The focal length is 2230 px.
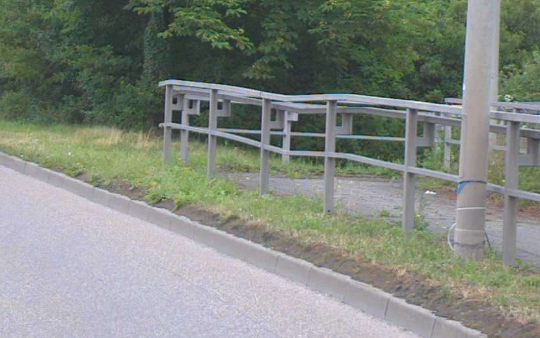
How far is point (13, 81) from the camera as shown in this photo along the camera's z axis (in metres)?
42.8

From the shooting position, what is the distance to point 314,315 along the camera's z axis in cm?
1359

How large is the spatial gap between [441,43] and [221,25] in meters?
6.23

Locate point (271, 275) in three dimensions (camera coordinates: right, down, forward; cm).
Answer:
(1, 76, 1616)

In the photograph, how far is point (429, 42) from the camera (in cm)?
3536

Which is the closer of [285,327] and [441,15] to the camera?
[285,327]

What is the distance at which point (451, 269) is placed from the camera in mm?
13975

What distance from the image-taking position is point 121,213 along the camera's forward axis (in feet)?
72.0

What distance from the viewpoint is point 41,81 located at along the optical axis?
4245 cm

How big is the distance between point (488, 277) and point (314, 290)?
1.82 metres

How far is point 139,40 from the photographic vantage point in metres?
38.7

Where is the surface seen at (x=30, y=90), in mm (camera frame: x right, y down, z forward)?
(-4532, -1477, 42213)

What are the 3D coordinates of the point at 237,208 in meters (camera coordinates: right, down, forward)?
(-0.28, 0.34, 19.43)

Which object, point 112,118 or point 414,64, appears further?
point 112,118

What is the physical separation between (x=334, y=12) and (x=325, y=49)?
17.2 feet

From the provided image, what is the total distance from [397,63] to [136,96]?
4.63 meters

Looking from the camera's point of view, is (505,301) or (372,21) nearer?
(505,301)

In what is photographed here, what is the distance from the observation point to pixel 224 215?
63.8ft

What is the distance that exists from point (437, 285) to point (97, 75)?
84.7ft

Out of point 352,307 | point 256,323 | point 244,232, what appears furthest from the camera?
point 244,232

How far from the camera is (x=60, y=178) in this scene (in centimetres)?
2727

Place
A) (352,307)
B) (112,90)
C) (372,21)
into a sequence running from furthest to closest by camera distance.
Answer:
(112,90) → (372,21) → (352,307)

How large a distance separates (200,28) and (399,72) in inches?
206
